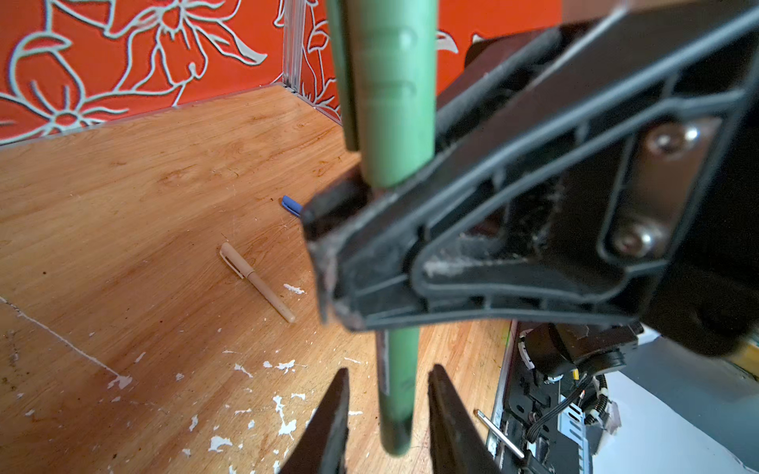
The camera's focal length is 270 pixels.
After rotating the image 360 degrees, does the tan pen at (233, 259) appear to the left of the green pen at (383, 35)? Answer: yes
In a mirror-image copy of this picture, where would the tan pen at (233, 259) be relative to the green pen at (383, 35): left or right? Answer: right
To touch the tan pen at (233, 259), would the camera have to travel farther than the green pen at (383, 35) is from it? Answer: yes
